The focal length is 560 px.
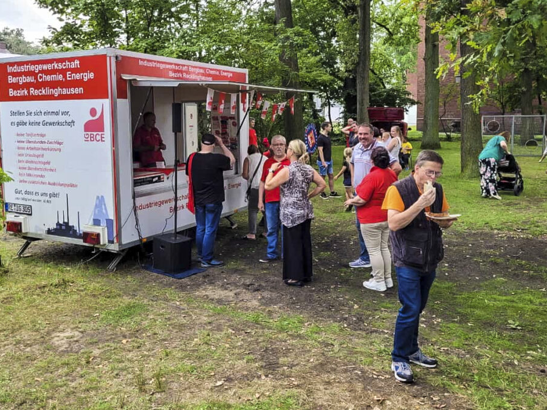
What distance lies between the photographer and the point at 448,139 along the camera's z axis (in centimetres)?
3265

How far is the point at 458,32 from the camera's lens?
5998mm

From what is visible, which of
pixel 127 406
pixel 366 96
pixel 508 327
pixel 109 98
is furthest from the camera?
pixel 366 96

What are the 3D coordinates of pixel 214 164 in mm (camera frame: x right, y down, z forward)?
(-792, -545, 7532)

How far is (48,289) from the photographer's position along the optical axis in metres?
6.69

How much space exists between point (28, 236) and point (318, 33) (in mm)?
25255

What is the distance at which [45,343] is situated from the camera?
5166mm

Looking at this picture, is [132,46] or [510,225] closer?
[510,225]

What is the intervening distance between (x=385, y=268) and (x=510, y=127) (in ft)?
60.9

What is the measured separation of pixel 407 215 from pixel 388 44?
1025 inches

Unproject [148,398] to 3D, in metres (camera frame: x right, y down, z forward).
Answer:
(-0.92, 1.42, 4.13)

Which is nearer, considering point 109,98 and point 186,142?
point 109,98

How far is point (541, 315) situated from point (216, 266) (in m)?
4.08

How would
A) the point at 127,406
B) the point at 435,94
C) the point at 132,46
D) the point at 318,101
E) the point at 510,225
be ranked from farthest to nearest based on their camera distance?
1. the point at 318,101
2. the point at 435,94
3. the point at 132,46
4. the point at 510,225
5. the point at 127,406

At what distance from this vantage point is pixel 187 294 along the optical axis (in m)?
6.61

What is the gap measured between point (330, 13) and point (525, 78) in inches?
408

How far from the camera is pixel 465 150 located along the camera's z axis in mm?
15515

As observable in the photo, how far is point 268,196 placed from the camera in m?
7.98

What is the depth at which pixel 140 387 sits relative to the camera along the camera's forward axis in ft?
14.0

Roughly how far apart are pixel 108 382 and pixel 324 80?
1562 cm

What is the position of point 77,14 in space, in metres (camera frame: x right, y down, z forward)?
(-5.19, -5.04, 14.89)

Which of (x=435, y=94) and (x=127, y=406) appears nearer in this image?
(x=127, y=406)

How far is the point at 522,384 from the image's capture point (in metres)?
4.30
